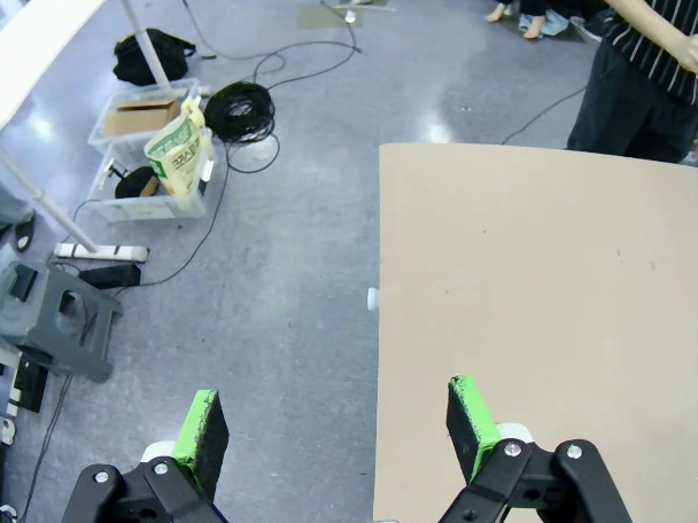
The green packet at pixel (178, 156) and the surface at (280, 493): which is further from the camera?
the green packet at pixel (178, 156)
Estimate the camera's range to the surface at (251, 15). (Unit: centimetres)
approximately 227.0cm
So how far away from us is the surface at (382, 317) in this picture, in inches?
approximately 17.9in
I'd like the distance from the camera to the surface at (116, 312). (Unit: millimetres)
approximately 1457mm
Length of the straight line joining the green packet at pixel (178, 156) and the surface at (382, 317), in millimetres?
approximately 1248mm
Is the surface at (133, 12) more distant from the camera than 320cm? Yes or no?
no
